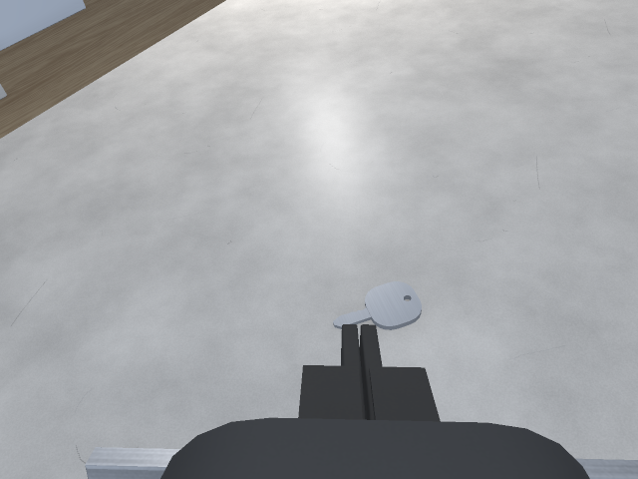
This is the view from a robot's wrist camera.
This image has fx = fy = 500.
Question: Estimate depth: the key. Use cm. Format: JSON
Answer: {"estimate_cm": 26.1}

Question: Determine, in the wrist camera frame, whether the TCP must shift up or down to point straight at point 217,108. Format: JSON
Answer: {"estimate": "up"}

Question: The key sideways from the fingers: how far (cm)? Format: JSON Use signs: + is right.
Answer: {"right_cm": 2.0}

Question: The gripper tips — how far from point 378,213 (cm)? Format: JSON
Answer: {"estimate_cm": 16.4}

